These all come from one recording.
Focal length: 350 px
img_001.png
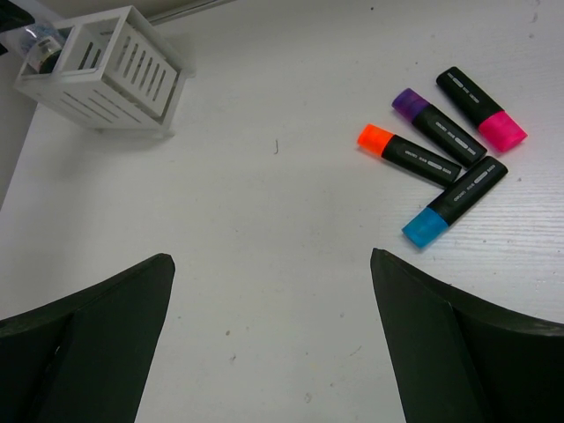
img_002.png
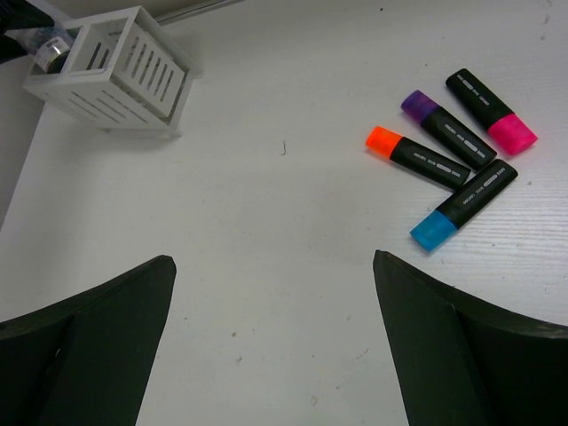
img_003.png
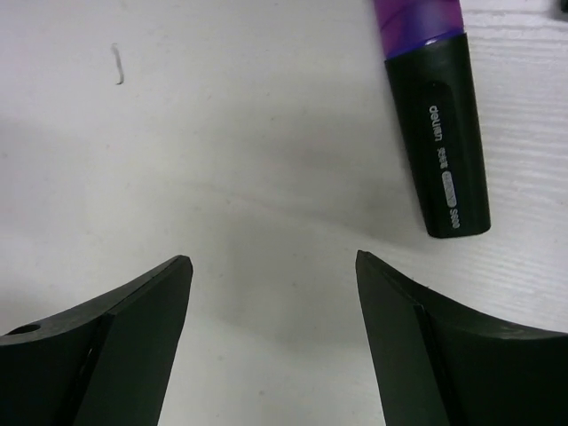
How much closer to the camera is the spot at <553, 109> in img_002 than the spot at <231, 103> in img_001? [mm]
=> 162
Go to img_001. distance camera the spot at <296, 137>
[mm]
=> 419
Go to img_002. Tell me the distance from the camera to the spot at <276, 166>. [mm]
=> 425
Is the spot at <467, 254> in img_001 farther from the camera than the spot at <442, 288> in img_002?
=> yes
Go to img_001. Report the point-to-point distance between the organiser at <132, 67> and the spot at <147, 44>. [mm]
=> 42
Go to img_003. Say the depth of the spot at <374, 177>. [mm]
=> 152
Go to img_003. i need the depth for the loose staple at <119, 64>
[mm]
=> 176
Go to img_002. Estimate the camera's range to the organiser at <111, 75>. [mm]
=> 406
